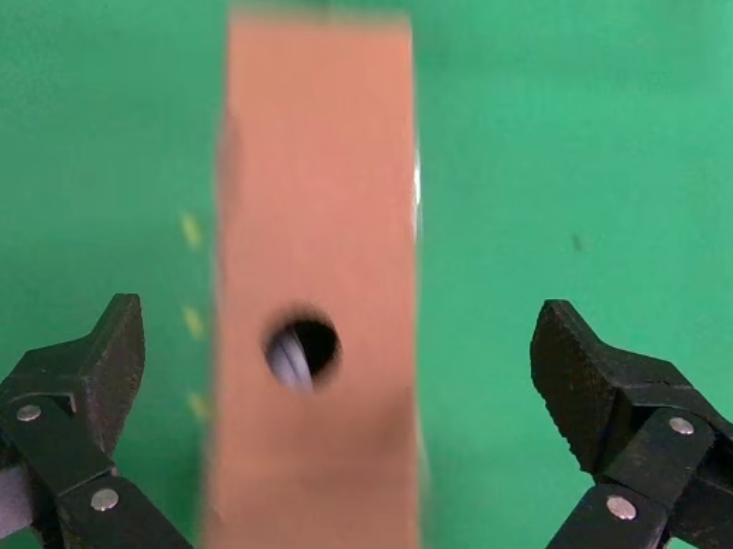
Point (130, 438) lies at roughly 370 mm from the camera.
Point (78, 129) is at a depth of 383 mm.
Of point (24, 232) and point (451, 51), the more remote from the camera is point (451, 51).
